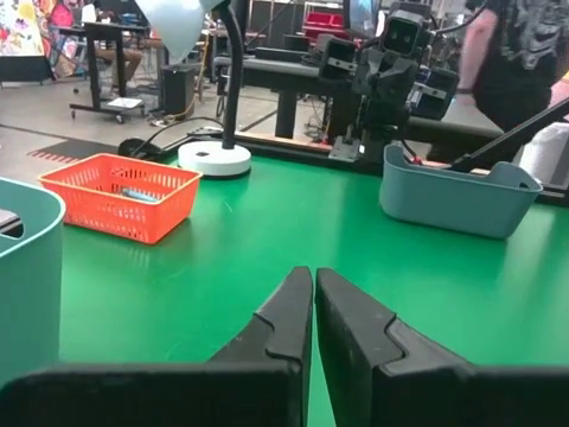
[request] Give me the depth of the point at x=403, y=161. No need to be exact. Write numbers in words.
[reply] Twenty-five inches.
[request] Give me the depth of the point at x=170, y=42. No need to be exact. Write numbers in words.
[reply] Twenty-two inches.
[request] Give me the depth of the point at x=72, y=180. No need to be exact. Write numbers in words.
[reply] Eighteen inches.
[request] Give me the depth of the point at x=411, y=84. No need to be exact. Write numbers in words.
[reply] Twenty-one inches.
